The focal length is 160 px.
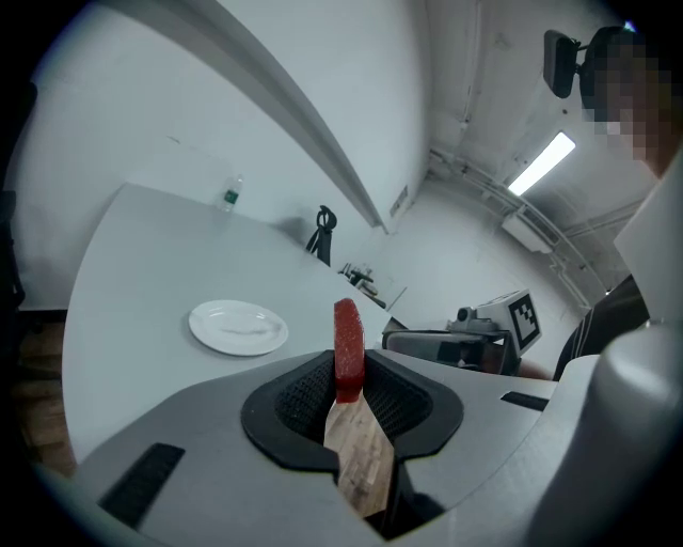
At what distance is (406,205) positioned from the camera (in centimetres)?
282.0

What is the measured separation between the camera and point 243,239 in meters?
0.58

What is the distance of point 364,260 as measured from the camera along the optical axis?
304.3cm

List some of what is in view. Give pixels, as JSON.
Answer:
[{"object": "ceiling strip light", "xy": [541, 162]}]

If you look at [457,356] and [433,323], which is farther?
[433,323]

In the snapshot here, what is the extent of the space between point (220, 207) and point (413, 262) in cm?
303.1

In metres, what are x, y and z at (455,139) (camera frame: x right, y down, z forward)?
(1.570, -1.877, 1.605)

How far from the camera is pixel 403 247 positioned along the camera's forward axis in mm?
3040

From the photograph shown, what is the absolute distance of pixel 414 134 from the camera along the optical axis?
1.48 metres

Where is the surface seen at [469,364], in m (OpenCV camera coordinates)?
(0.129, 0.094, 0.127)

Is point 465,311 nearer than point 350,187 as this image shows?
Yes

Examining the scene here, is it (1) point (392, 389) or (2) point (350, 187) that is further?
(2) point (350, 187)

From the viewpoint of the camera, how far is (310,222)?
55.27 inches

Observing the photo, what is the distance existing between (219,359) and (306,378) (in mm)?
196

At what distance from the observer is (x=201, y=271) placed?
11.40 inches

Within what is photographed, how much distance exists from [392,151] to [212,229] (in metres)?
1.72

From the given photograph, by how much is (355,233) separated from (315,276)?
1.68 metres

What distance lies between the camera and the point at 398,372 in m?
0.07
